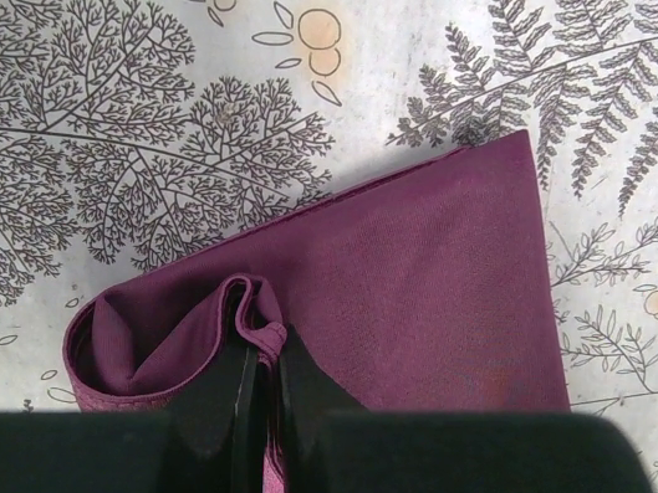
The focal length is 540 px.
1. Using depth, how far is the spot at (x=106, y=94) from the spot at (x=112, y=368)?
About 7.0 centimeters.
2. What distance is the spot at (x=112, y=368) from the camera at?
About 13.5 centimeters.
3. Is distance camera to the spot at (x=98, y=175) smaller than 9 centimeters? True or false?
False.
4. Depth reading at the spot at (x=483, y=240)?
About 16.2 centimeters.
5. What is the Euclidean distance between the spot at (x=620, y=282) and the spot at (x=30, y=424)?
About 19.5 centimeters.
